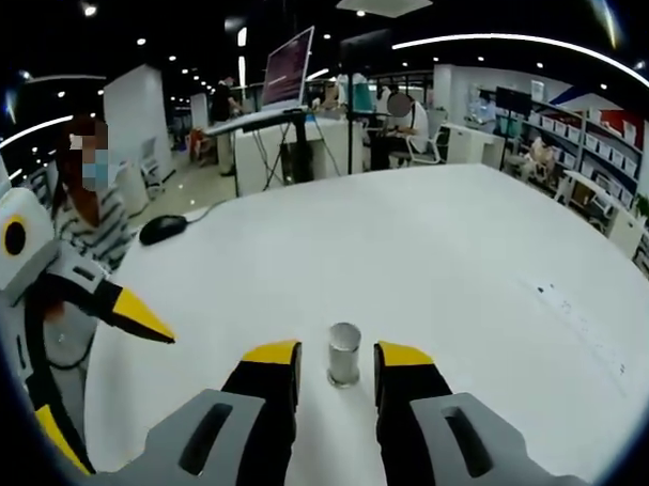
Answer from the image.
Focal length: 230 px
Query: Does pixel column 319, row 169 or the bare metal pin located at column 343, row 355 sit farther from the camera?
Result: Pixel column 319, row 169, by depth.
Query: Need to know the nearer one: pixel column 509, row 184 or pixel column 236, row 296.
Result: It looks like pixel column 236, row 296 is nearer.
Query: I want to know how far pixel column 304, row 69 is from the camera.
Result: It's roughly 0.44 m from the lens.
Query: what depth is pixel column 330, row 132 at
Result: Estimated at 1.82 m.
